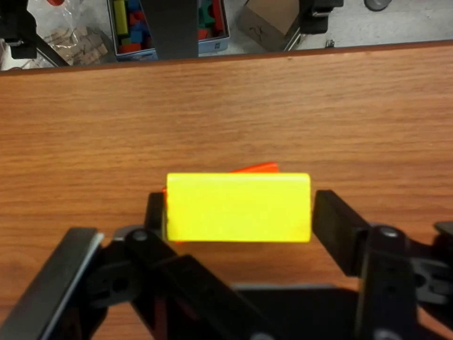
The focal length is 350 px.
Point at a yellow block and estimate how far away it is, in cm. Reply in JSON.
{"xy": [239, 208], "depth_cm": 16.2}
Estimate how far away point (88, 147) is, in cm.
21.3
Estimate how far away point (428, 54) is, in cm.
20.7
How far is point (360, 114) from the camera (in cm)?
20.8
